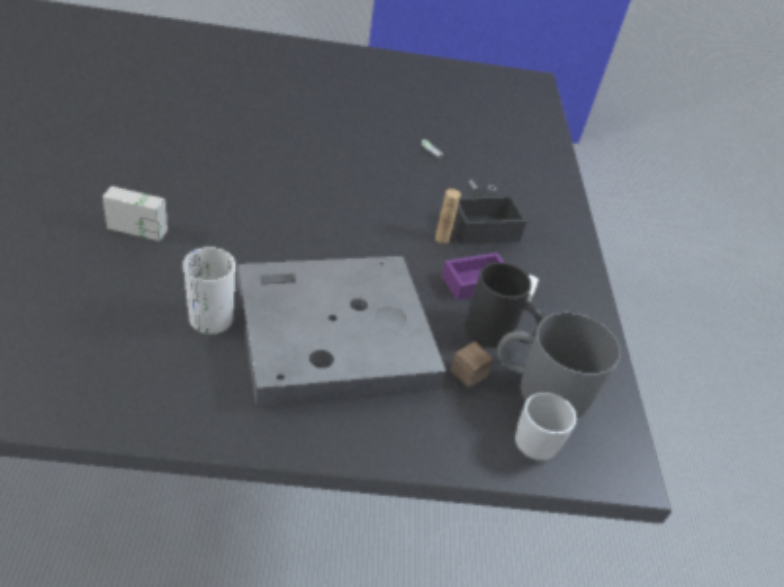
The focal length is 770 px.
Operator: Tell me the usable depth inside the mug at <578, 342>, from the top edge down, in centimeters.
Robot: 9 centimeters
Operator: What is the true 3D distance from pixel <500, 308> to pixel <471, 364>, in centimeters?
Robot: 8 centimeters
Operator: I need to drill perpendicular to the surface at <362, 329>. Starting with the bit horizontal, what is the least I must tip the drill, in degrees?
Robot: 90°
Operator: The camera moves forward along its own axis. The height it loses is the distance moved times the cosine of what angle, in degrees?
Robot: 48°
